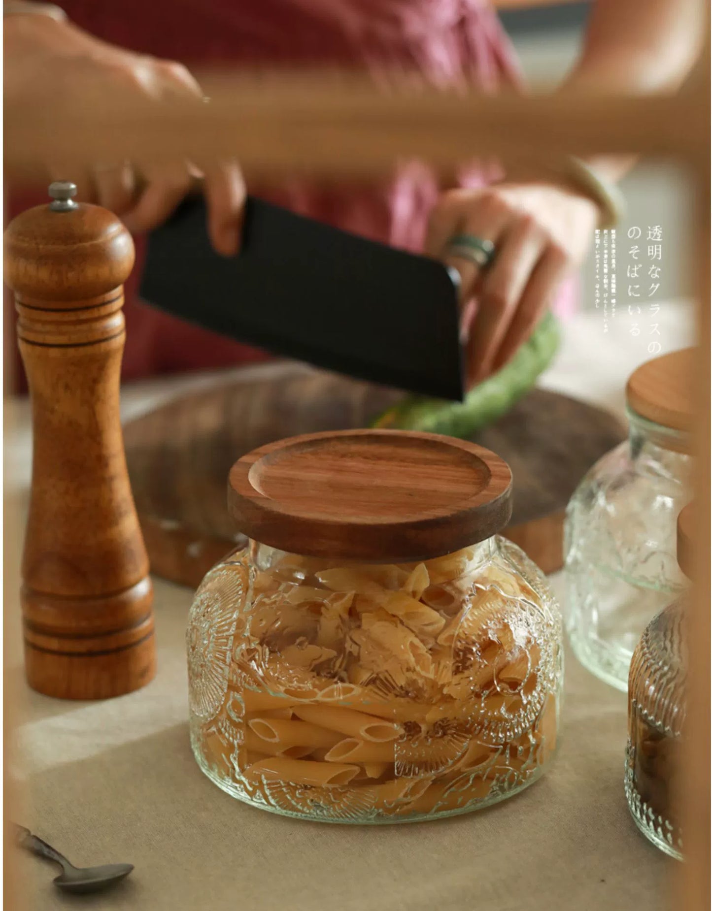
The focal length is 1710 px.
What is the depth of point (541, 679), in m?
0.643
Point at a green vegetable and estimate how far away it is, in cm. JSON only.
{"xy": [481, 394], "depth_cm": 98.0}
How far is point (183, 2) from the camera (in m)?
1.273
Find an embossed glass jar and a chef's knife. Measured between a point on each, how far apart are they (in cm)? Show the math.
Embossed glass jar: pixel (373, 633), depth ≈ 61.0 cm
Chef's knife: pixel (312, 295), depth ≈ 90.4 cm
Gap across the image ≈ 15.1 cm
Depth gap = 90.4 - 61.0 = 29.4 cm
Straight-line distance = √(gap across the image² + depth gap²) = √(15.1² + 29.4²) = 33.1 cm
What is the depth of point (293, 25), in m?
1.292
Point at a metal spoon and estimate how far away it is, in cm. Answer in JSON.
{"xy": [68, 869], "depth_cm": 60.5}
